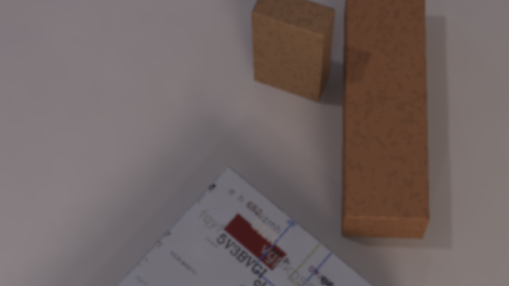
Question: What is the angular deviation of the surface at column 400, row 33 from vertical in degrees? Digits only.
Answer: 90

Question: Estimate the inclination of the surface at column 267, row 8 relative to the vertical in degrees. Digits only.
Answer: 90

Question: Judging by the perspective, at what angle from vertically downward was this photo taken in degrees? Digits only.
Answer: 21

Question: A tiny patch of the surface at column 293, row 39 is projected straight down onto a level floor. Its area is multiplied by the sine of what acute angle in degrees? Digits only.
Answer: 0

